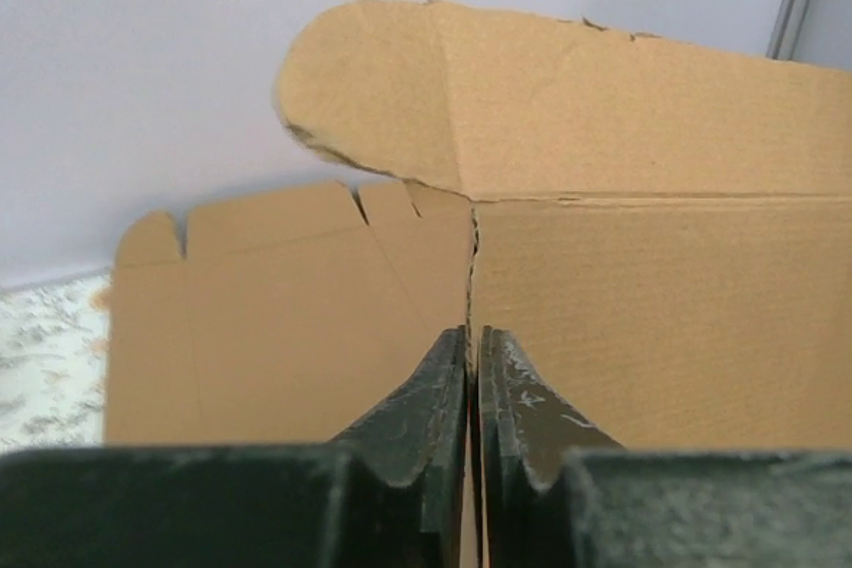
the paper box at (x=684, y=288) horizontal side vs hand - right
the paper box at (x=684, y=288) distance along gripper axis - 0.045 metres
